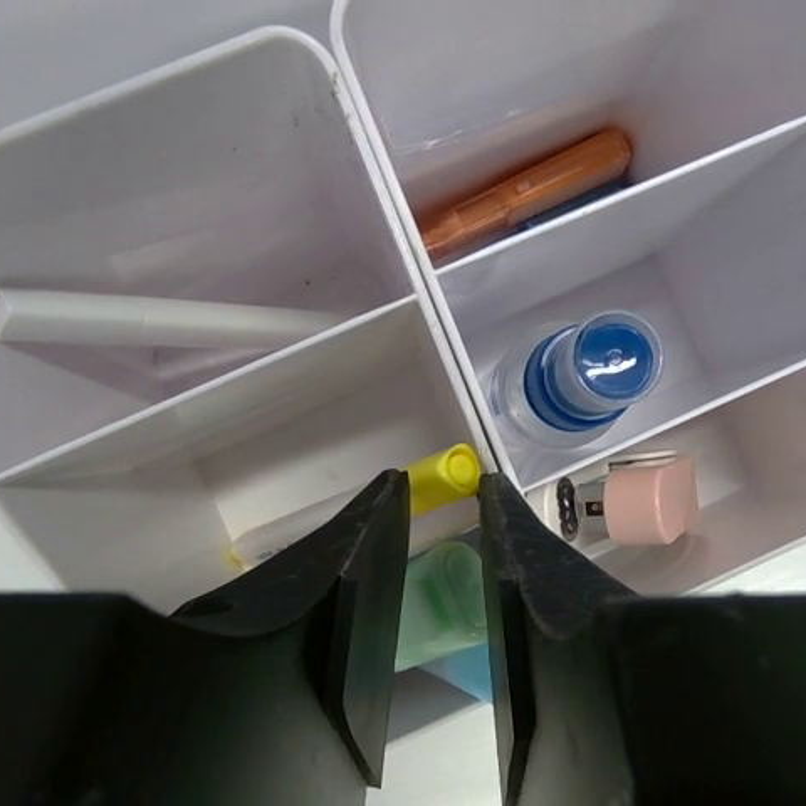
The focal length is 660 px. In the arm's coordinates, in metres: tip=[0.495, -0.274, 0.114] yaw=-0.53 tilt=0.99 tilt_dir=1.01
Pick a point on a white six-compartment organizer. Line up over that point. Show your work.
White six-compartment organizer: pixel (257, 172)
Where the gripper would land: (440, 483)
Gap right in the image ≈ -0.042 m
Gap up in the image ≈ 0.070 m
Image right, in the arm's axes = (cos(yaw), sin(yaw)) = (cos(-0.53), sin(-0.53)) = (0.863, -0.506)
Image up, in the arm's axes = (-sin(yaw), cos(yaw)) = (0.506, 0.863)
Move = gap right × image right + gap up × image up = -0.042 × (0.863, -0.506) + 0.070 × (0.506, 0.863) = (-0.001, 0.082) m
Goal = tip + move = (0.495, -0.274) + (-0.001, 0.082) = (0.494, -0.192) m
Distance to move = √((-0.001)² + 0.082²) = 0.082 m
Lined up before the move (within 0.02 m)? 0.082 ≥ 0.02, so no
